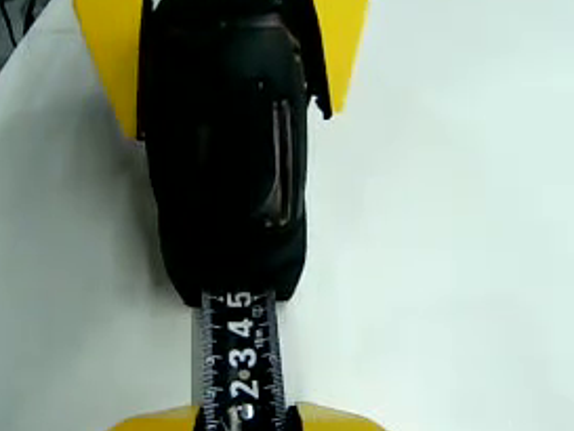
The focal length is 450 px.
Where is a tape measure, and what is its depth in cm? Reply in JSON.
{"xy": [238, 322], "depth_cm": 13.4}
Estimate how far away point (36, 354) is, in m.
0.139
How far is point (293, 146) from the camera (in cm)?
11.1
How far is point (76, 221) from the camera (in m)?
0.177
